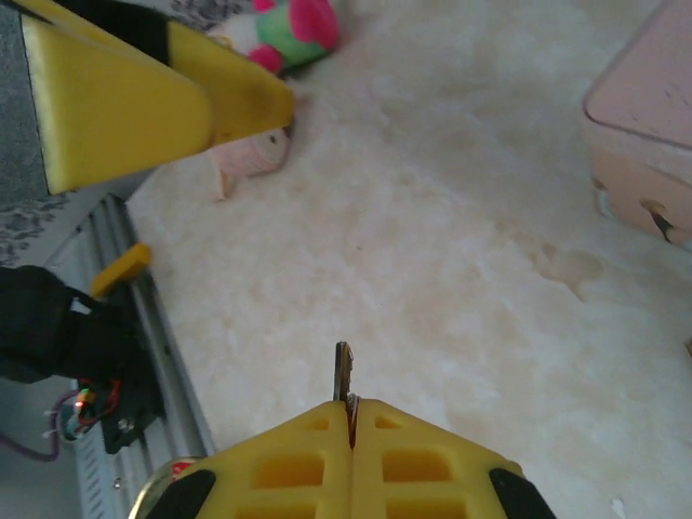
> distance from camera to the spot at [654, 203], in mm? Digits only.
214
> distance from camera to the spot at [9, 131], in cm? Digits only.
8.7
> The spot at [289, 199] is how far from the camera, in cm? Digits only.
42.4
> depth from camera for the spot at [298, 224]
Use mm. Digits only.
401
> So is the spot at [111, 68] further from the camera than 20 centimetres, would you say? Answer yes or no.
No
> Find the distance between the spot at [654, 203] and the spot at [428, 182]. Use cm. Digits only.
16.1
